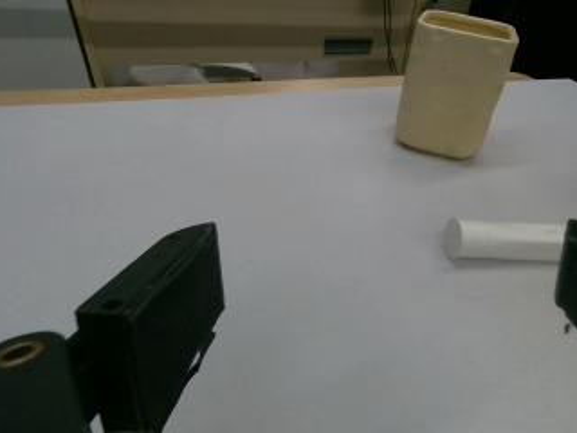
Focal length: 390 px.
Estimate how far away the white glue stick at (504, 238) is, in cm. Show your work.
Physical size ≈ 2.3 cm
Edge pixels: (504, 258), (505, 222)
Apparent size = √((505 − 504)² + (258 − 222)²) = 36 px
Distance = focal length × physical size / apparent size = 390 × 2.3 / 36 = 24.9 cm
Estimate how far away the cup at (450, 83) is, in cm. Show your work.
Physical size ≈ 7.9 cm
Edge pixels: (406, 72), (498, 96)
Apparent size = √((498 − 406)² + (96 − 72)²) = 95 px
Distance = focal length × physical size / apparent size = 390 × 7.9 / 95 = 32.4 cm
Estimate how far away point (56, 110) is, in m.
0.350
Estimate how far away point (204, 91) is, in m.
0.472
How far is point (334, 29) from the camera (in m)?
1.477
